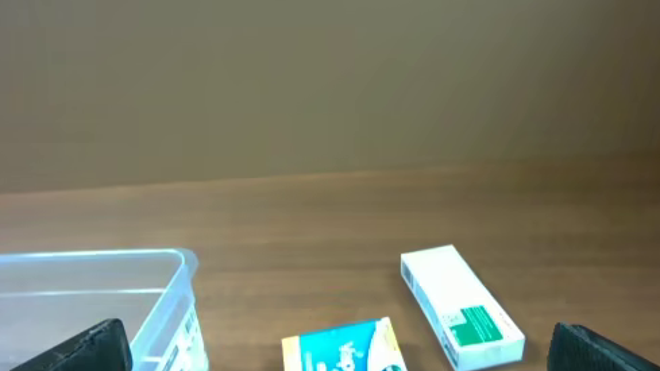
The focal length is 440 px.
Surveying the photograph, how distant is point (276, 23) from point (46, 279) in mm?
382

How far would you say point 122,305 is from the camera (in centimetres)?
32.6

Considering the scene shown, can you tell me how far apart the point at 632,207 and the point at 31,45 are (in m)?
0.771

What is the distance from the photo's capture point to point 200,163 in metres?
0.653

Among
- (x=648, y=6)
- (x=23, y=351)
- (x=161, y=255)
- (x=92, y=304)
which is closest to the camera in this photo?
(x=161, y=255)

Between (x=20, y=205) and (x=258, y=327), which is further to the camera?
(x=20, y=205)

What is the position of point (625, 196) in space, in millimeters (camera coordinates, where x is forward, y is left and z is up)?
(495, -348, -13)

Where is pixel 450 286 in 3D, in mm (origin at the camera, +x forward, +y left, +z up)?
(350, -98, -82)

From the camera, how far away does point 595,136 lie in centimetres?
59.1

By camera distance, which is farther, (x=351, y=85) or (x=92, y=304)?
(x=351, y=85)

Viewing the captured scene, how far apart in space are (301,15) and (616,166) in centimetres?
45.9

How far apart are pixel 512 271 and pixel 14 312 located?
41.3 cm

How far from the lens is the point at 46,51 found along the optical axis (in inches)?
23.39

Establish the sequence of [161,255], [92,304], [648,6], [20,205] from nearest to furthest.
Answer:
1. [161,255]
2. [92,304]
3. [648,6]
4. [20,205]

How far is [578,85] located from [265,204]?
442 mm

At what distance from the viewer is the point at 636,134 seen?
58.5cm

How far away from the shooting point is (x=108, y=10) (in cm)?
56.3

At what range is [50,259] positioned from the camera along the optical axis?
0.316 meters

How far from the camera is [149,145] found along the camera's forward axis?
25.42 inches

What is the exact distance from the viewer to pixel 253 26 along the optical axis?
21.99 inches

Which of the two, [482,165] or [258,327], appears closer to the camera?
[258,327]

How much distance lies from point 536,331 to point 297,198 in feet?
1.099

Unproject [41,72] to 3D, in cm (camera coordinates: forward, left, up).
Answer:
(60.7, 39.1, 15.4)
